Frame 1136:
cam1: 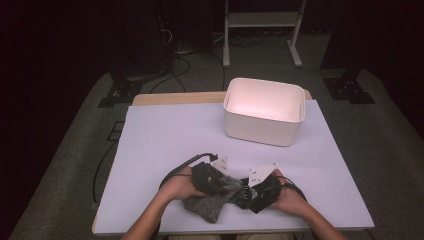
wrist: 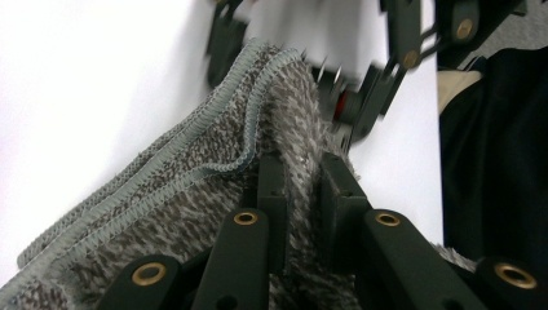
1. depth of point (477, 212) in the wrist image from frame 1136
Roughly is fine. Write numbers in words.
two hundred thirty-one millimetres
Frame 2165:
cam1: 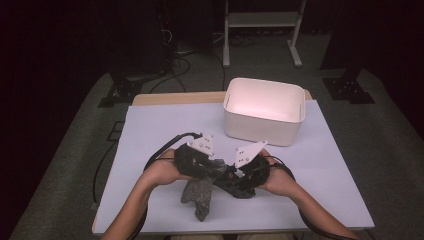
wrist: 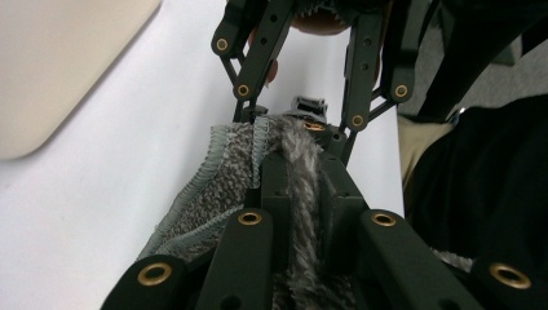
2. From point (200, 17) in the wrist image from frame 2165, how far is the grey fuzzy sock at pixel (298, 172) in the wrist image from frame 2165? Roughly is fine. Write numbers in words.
two hundred ninety-six millimetres
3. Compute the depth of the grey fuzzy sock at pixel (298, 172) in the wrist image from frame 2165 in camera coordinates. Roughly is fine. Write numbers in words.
eighty-six millimetres
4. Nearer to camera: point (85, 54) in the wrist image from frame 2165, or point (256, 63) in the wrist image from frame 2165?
point (256, 63) in the wrist image from frame 2165
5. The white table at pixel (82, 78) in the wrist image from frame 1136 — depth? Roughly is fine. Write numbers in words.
one hundred fifty-eight millimetres
